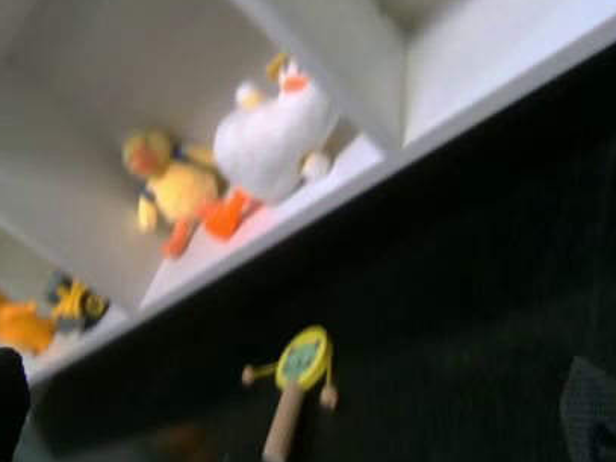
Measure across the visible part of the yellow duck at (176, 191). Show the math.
Physical size ~ 11.5 cm
Edges: (162, 133), (188, 241)
Size in the image = sqrt((188 - 162)**2 + (241 - 133)**2) = 111 px
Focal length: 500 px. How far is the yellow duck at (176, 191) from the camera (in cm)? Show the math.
Distance = focal length * physical size / size in the image = 500 * 11.5 / 111 = 51.8 cm
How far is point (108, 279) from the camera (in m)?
0.482
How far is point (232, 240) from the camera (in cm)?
42.1
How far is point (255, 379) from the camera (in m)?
0.425
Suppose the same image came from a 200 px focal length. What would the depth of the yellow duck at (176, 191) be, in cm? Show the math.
Distance = focal length * physical size / size in the image = 200 * 11.5 / 111 = 20.7 cm
